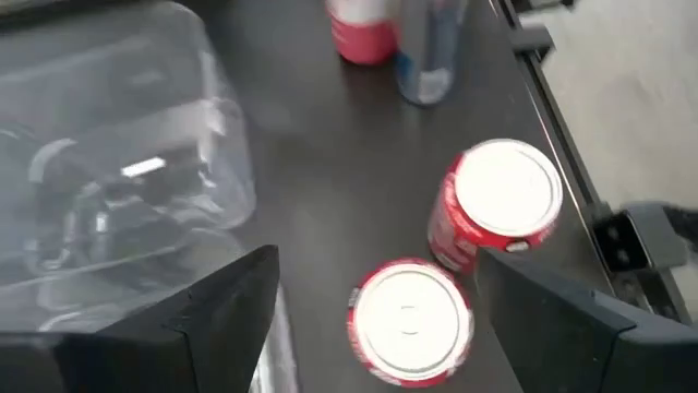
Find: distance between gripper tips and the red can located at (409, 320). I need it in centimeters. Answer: Something like 6.3 cm.
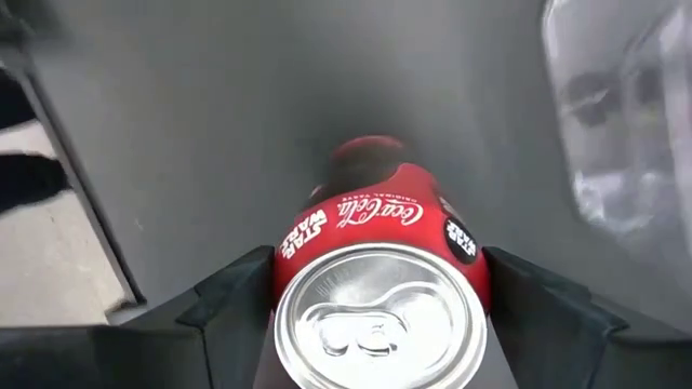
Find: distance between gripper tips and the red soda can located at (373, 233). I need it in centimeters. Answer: Something like 2.4 cm.
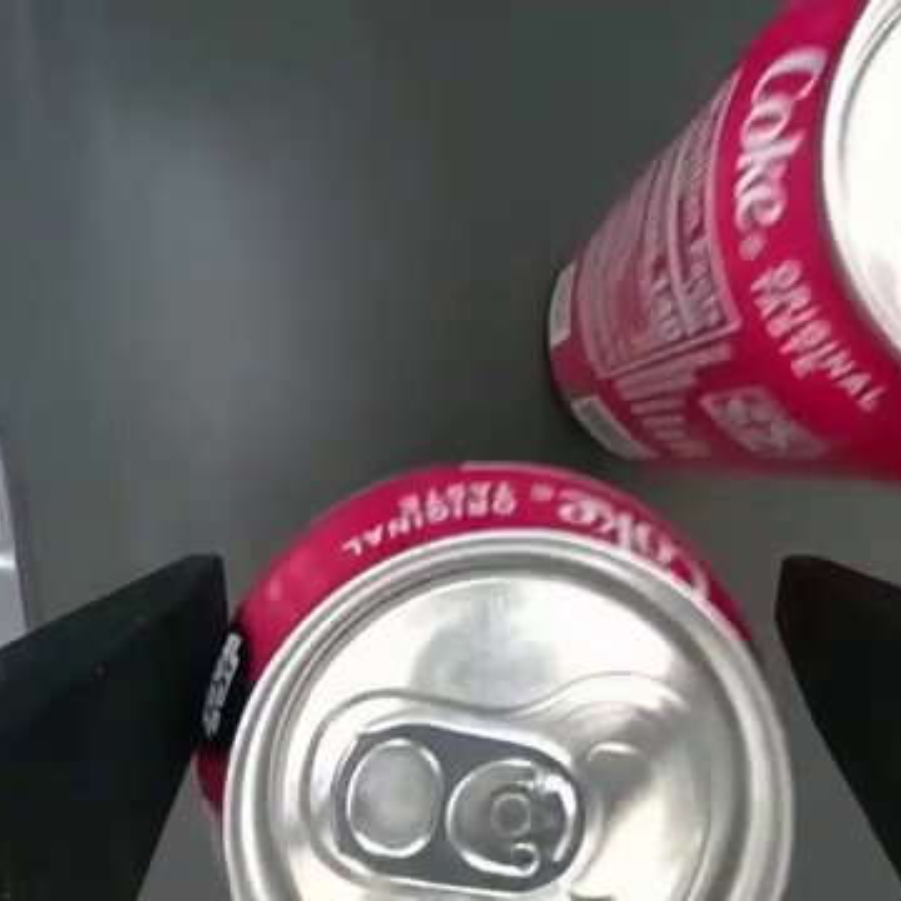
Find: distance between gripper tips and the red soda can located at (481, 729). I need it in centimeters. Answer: Something like 4.4 cm.
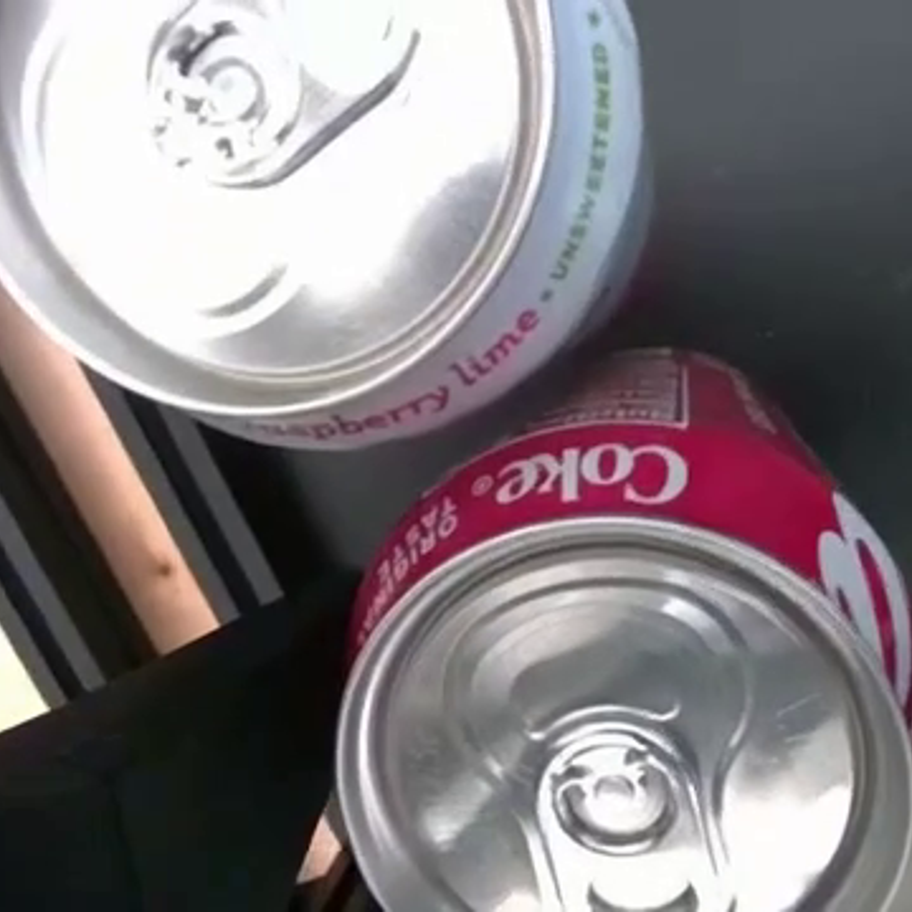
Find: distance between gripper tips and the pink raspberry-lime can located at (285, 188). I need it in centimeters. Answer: Something like 6.8 cm.
